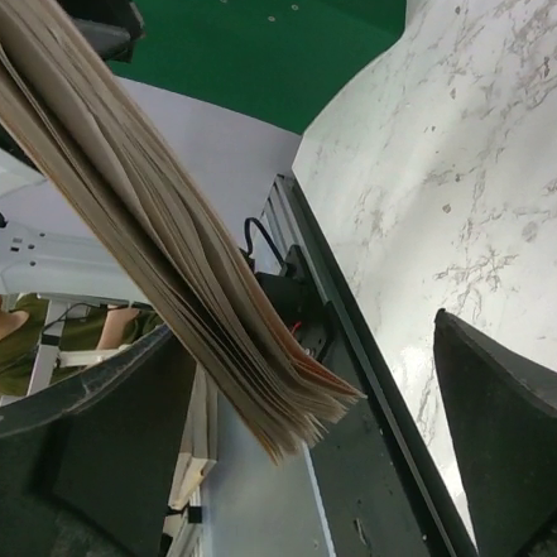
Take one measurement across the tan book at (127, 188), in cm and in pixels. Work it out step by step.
Physical size ~ 2.2 cm
Edge pixels: (86, 223), (171, 152)
Apparent size = sqrt((171 - 86)**2 + (223 - 152)**2) = 111 px
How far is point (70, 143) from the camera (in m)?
0.093
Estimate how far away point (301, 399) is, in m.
0.135
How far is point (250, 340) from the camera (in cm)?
12.4
